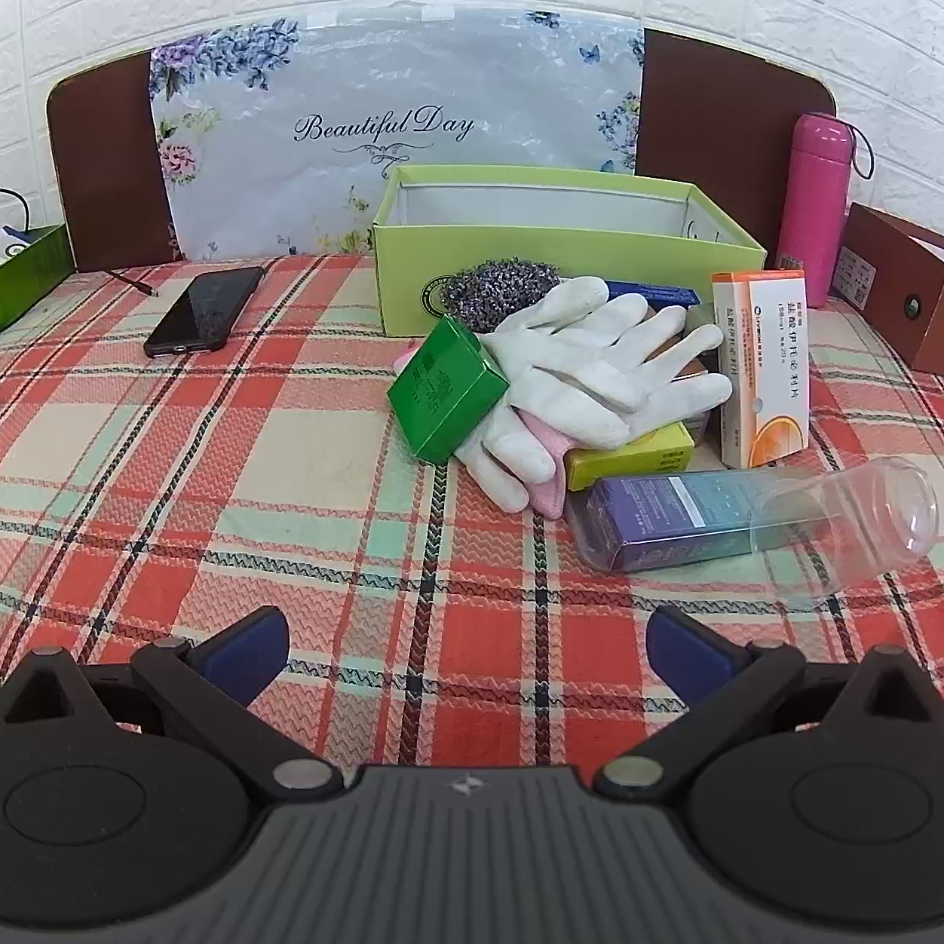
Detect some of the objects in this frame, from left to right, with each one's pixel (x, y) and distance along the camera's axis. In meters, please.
- black smartphone: [203, 318]; 0.413 m
- green box: [432, 222]; 0.475 m
- green box: [452, 382]; 0.290 m
- white glove: [548, 351]; 0.283 m
- yellow box: [668, 449]; 0.263 m
- white glove: [669, 397]; 0.268 m
- yellow box: [764, 350]; 0.282 m
- pink bottle: [823, 148]; 0.375 m

